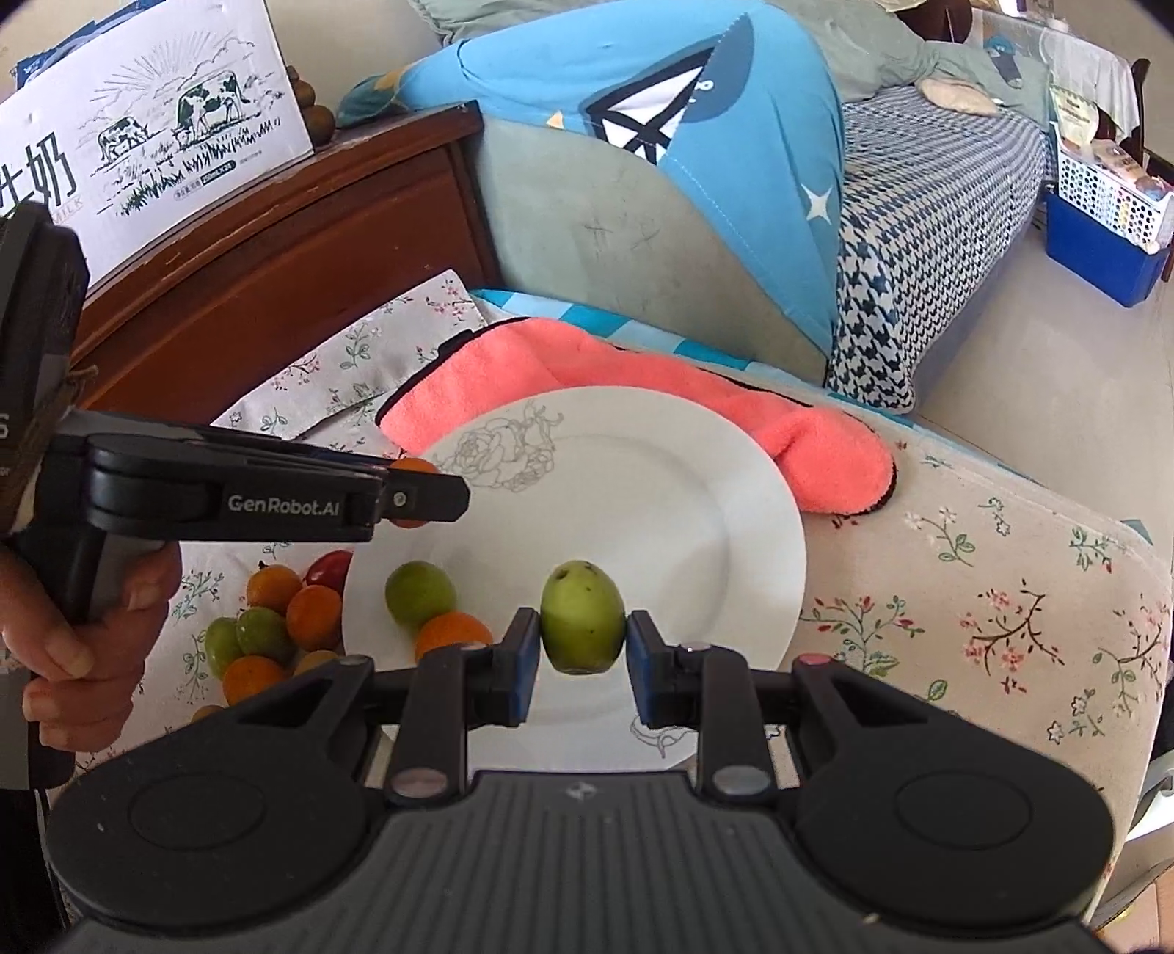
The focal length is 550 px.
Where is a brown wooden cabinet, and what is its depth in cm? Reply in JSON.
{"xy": [279, 243], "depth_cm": 33.4}
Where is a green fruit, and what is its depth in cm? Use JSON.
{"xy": [582, 624], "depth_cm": 13.4}
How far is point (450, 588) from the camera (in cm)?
22.0
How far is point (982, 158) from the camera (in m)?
0.57
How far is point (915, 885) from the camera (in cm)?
3.5
